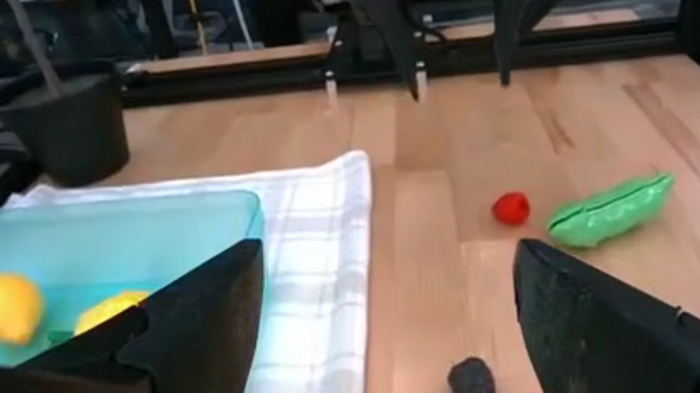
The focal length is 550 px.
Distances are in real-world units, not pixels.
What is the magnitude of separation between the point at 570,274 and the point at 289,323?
0.28m

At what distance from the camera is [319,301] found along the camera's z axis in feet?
1.17

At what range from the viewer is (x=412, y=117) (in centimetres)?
57.0

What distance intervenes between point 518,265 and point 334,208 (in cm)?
34.1

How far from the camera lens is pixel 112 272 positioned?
0.40 m

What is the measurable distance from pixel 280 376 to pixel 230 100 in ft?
1.45

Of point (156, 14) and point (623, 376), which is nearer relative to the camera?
point (623, 376)

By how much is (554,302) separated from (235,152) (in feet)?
1.63

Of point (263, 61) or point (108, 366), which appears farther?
point (263, 61)

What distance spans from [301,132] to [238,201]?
0.23 m

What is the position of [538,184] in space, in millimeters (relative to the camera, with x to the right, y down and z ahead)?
(152, -10, 443)

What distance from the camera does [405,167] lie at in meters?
0.49

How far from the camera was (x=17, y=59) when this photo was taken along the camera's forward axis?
346.4 centimetres

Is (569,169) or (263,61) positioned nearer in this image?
(569,169)

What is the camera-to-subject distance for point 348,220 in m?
0.42

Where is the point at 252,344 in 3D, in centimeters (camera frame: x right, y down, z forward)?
(-1.7, 2.6, 9.8)

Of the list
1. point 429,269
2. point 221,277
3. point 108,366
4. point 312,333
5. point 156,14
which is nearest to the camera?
point 108,366

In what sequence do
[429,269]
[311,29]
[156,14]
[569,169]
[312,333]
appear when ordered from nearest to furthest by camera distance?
1. [312,333]
2. [429,269]
3. [569,169]
4. [311,29]
5. [156,14]

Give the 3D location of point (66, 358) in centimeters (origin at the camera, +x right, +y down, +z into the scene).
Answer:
(-3.2, 1.8, 6.2)

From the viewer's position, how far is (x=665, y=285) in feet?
1.10

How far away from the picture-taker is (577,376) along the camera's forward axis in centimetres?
8.4

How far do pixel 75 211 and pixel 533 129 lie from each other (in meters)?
0.40

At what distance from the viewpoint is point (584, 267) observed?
3.62 inches
